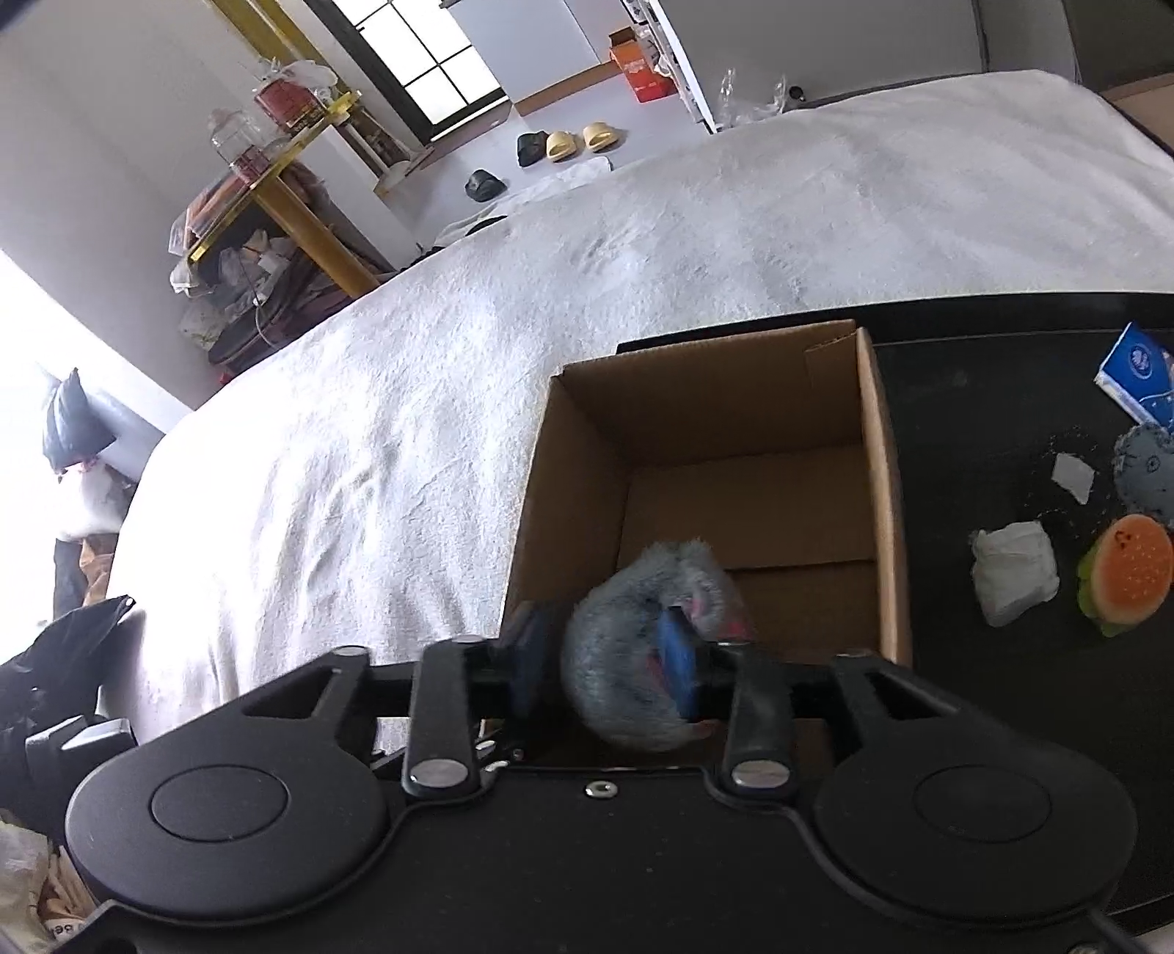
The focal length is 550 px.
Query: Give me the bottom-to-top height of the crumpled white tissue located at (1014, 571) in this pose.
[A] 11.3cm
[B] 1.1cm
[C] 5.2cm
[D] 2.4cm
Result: D
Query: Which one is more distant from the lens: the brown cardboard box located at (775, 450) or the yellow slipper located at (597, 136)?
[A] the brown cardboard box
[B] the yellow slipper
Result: B
